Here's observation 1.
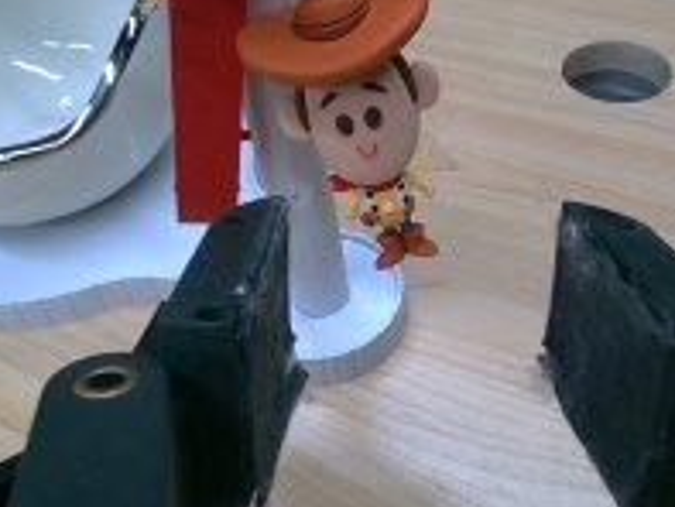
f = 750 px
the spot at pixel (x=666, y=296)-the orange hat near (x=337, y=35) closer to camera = The spot at pixel (x=666, y=296)
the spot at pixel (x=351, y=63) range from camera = 15.1cm
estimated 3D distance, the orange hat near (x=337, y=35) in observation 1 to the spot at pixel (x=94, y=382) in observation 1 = 10.3cm
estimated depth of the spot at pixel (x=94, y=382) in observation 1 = 7.2cm
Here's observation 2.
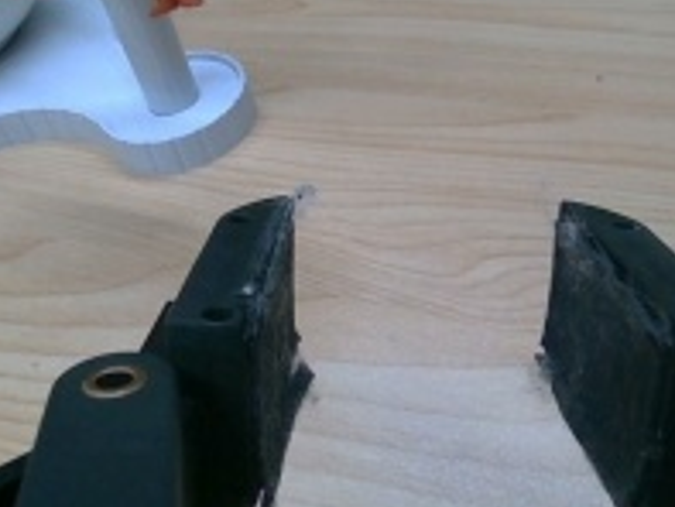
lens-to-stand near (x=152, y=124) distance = 27.7cm
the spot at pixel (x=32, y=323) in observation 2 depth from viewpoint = 23.9cm
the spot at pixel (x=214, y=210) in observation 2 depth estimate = 25.8cm
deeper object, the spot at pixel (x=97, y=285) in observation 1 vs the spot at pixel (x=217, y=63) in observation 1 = The spot at pixel (x=97, y=285) in observation 1
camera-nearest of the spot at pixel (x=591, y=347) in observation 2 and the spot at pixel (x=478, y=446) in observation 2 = The spot at pixel (x=591, y=347) in observation 2
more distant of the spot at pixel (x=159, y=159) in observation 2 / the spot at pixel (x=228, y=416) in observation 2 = The spot at pixel (x=159, y=159) in observation 2
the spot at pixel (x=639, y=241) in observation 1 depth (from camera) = 9.1cm
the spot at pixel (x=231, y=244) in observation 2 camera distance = 9.3cm
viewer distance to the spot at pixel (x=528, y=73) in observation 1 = 35.2cm
